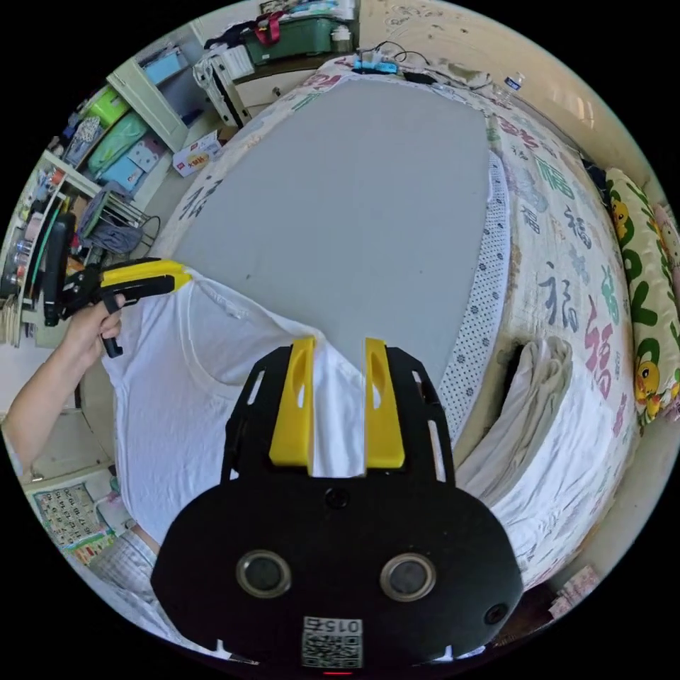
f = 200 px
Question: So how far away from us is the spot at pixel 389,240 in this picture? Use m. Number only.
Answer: 0.282

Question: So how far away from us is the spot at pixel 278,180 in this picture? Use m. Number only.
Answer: 0.311

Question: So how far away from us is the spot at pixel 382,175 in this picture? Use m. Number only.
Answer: 0.292

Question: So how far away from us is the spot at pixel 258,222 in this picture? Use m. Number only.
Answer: 0.305

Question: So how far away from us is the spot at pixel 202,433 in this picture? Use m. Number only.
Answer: 0.287

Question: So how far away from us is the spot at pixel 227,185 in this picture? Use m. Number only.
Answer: 0.329

